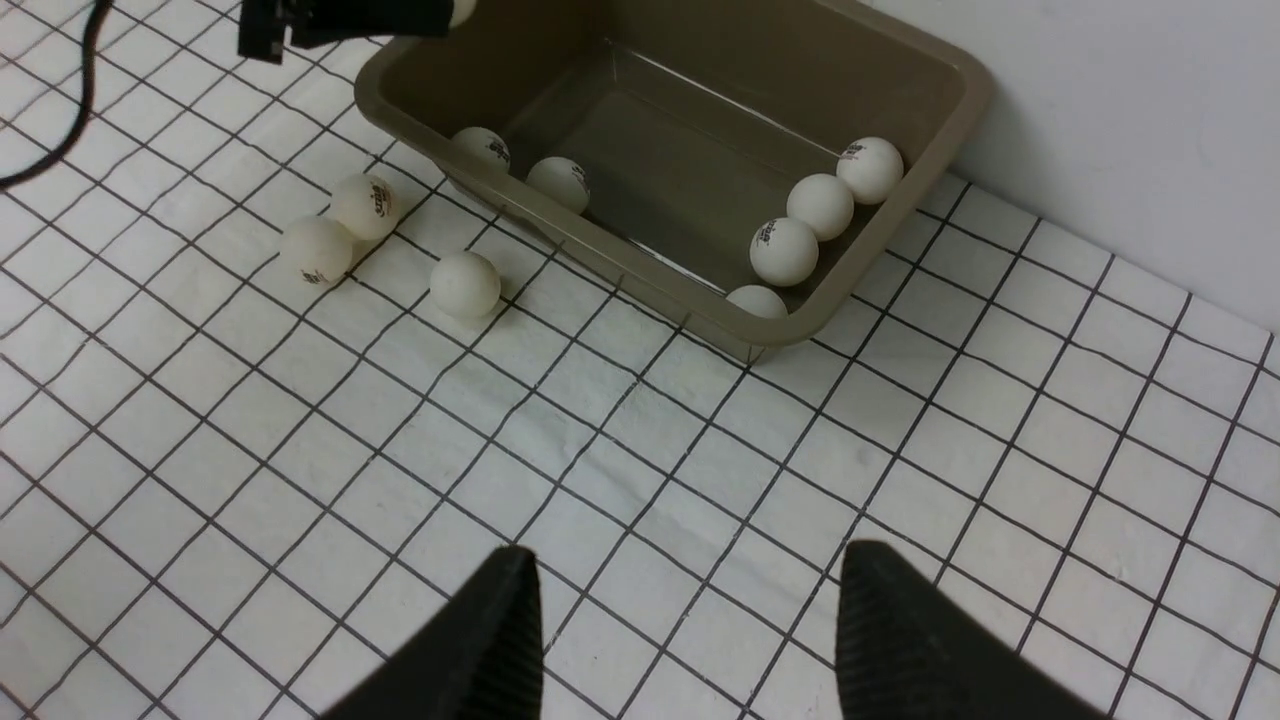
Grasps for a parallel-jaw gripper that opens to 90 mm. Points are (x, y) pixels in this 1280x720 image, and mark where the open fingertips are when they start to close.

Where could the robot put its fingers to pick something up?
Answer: [[273, 245], [380, 290]]

